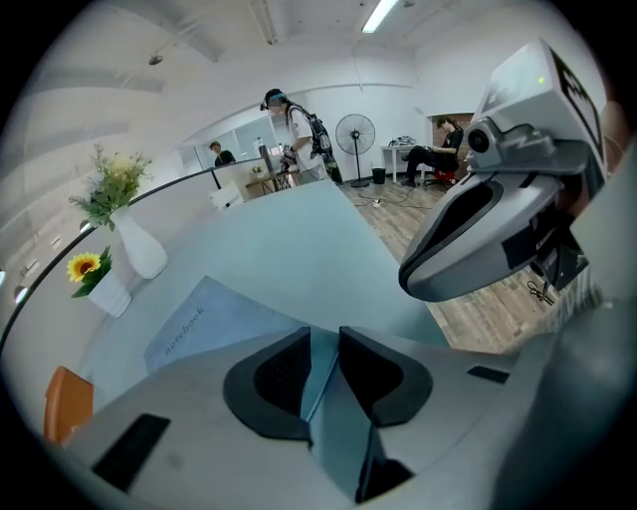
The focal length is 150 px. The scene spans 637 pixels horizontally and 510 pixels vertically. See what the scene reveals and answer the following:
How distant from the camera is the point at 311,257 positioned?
0.673 feet

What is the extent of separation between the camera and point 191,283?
0.22 metres

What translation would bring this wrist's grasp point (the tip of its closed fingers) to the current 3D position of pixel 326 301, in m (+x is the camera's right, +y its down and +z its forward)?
(-0.002, -0.007, 0.035)

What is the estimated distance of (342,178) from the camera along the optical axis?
121.92 inches

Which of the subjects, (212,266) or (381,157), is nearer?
(212,266)

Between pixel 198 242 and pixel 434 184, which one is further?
pixel 434 184

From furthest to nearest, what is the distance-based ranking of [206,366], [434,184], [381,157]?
[381,157]
[434,184]
[206,366]

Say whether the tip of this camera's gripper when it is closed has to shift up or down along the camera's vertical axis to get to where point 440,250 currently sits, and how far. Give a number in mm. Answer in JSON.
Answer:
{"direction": "up", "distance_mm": 56}

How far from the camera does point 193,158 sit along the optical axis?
2.79 m

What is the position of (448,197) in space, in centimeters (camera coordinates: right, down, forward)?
(10.7, -4.8, 10.0)

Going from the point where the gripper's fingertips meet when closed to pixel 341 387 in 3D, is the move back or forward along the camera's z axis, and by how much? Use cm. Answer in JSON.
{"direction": "back", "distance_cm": 2.8}

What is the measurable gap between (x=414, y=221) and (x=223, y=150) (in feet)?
12.07

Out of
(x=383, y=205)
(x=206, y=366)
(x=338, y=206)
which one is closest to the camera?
(x=206, y=366)

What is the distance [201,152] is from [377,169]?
4.28 meters

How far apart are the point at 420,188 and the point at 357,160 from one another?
4.429 feet

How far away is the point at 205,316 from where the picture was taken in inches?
5.20

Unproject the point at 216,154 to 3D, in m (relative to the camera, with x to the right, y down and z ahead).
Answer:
(-2.193, -2.088, 2.437)

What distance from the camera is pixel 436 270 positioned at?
7.0 centimetres

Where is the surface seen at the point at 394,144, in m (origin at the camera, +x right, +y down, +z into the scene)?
(1.458, -2.174, 2.424)

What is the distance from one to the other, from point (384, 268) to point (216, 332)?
18.6cm

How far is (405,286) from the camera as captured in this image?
0.300 ft

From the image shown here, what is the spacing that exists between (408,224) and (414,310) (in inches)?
68.14

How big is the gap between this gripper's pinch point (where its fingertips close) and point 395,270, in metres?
0.10

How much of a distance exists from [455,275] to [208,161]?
4.71 meters

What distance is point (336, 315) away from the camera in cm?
13.1

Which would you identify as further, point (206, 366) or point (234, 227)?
point (234, 227)

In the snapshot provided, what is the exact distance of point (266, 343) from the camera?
78 millimetres
